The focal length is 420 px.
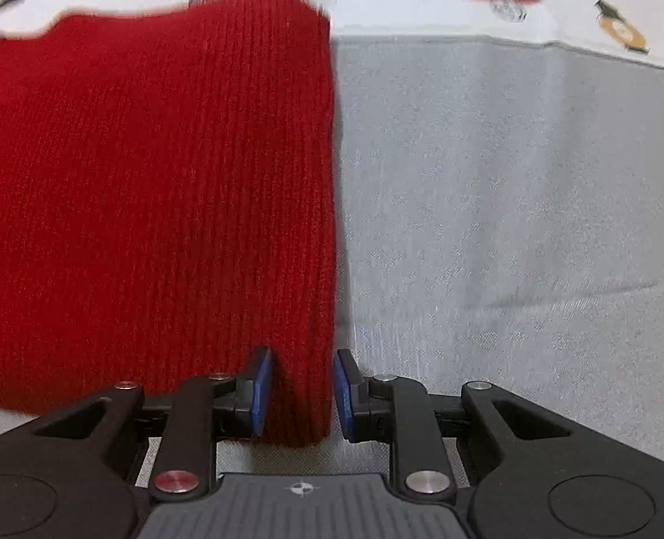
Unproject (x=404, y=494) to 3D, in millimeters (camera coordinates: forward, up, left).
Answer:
(57, -34, -11)

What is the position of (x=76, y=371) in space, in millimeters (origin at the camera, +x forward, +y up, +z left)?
(176, -51, 123)

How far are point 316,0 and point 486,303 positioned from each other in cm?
27.6

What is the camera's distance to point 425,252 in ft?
0.745

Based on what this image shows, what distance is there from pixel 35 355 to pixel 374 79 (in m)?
0.275

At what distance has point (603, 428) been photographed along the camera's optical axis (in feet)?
0.622

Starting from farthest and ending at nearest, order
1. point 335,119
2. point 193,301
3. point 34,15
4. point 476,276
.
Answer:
point 34,15, point 335,119, point 476,276, point 193,301

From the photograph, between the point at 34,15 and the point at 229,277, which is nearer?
the point at 229,277

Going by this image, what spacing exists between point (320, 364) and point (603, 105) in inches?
11.58

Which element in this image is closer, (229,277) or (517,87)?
(229,277)

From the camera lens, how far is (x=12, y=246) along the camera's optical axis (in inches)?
7.97

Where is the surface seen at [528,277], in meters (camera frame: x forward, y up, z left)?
(0.221, -0.005, -0.110)

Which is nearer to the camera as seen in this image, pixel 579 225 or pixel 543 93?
pixel 579 225

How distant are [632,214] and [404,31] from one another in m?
0.216

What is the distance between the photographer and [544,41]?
0.292 m

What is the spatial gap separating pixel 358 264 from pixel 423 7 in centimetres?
23.8

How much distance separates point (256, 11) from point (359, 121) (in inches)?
4.23

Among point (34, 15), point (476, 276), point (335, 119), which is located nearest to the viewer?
point (476, 276)

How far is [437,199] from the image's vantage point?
0.783 feet

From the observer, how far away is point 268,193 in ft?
0.710

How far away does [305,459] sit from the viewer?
0.179 metres

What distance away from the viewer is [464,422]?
0.288 ft

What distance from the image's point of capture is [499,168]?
0.247 meters
